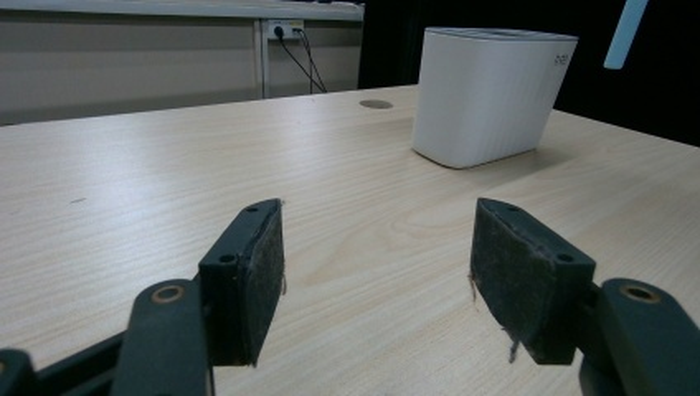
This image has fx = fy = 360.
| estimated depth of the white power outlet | 149 cm |
